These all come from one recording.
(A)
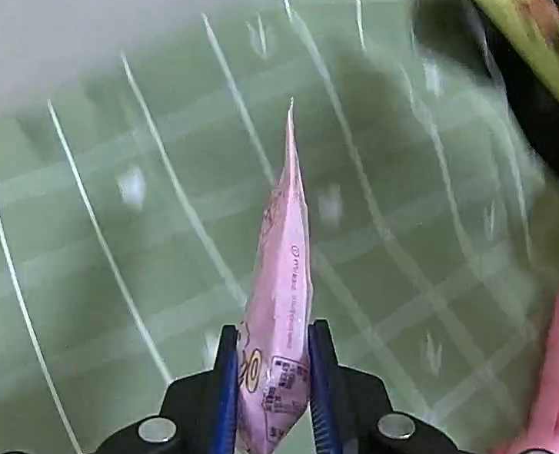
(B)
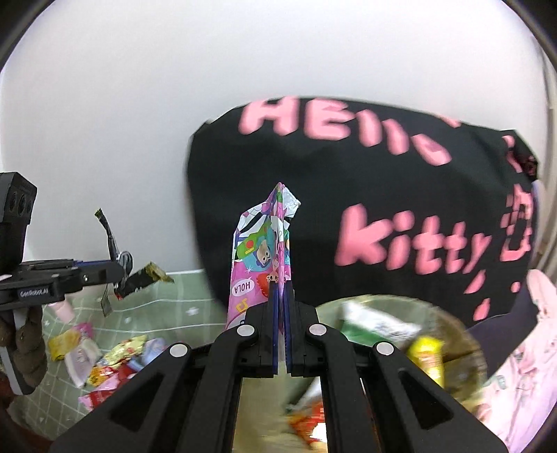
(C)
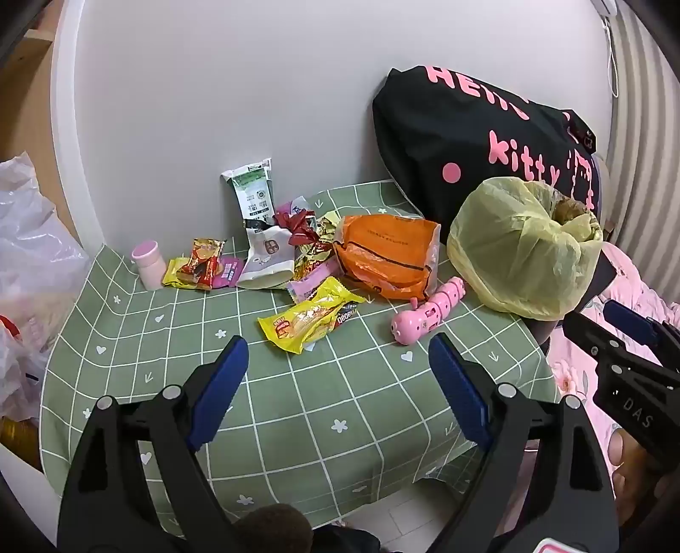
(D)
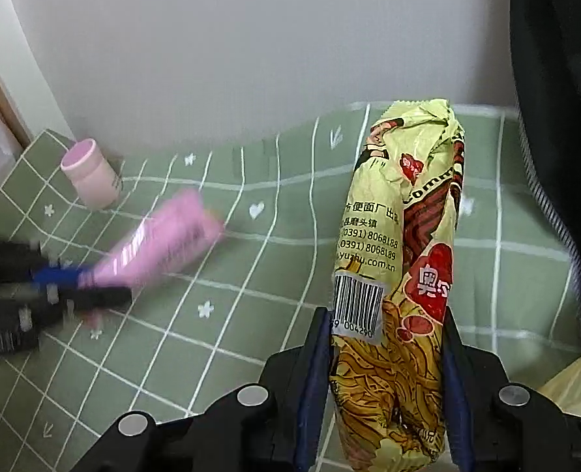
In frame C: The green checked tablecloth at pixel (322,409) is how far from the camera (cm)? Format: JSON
{"estimate_cm": 21.9}

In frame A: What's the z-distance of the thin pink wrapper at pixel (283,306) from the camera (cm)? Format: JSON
{"estimate_cm": 11.6}

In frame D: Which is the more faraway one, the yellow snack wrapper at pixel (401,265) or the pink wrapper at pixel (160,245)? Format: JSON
{"estimate": "pink wrapper"}

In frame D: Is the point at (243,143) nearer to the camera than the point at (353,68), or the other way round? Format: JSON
{"estimate": "point at (353,68)"}

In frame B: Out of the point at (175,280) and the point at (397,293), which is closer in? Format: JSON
{"estimate": "point at (397,293)"}

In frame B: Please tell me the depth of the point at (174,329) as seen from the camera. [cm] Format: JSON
{"estimate_cm": 27.1}

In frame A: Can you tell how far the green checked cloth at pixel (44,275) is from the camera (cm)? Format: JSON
{"estimate_cm": 20.6}

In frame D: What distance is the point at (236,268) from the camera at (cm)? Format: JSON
{"estimate_cm": 31.9}

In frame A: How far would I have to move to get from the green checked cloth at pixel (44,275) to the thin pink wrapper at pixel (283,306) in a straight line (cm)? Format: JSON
{"estimate_cm": 14.5}

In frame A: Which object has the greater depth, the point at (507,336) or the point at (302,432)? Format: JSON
{"estimate": "point at (507,336)"}

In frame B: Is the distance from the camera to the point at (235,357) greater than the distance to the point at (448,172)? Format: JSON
{"estimate": false}

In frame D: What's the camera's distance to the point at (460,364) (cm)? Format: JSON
{"estimate_cm": 9.0}

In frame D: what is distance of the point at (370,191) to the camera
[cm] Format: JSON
{"estimate_cm": 12.2}

